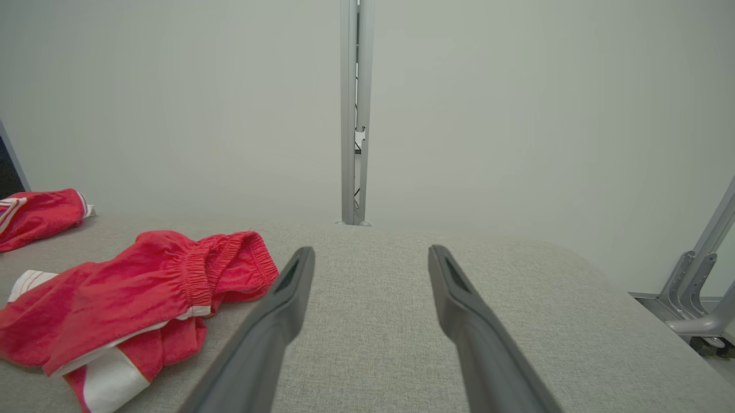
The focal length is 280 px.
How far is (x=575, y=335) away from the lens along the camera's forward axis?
279 millimetres

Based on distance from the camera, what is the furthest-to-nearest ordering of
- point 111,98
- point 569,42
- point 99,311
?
point 111,98 > point 569,42 > point 99,311

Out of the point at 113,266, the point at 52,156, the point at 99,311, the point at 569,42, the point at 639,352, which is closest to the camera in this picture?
the point at 99,311

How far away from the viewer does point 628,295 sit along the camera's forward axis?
36.7 centimetres

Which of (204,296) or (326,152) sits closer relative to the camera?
(204,296)

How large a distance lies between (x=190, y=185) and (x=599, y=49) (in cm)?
106.8

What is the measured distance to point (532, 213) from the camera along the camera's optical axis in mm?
770

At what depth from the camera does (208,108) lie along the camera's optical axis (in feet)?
2.313

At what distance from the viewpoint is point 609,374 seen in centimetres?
23.9

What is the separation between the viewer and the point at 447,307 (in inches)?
3.24

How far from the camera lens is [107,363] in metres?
0.184

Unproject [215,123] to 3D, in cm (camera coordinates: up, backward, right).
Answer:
(27.5, -72.0, -39.0)

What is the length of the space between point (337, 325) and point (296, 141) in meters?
0.582

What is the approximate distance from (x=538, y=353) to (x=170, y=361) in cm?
30.9

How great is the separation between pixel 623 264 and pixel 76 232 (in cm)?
127.1

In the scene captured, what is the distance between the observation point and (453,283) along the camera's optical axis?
3.34 inches

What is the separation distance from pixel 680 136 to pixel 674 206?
7.61 inches

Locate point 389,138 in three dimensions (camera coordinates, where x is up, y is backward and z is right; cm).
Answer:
(23.5, -72.3, 5.7)

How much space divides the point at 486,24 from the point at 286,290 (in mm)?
749

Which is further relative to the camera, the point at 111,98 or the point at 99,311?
the point at 111,98

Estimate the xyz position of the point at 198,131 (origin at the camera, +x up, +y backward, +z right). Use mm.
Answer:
(258, -731, -442)

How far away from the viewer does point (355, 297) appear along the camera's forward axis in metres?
0.307

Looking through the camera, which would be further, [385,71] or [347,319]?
[385,71]
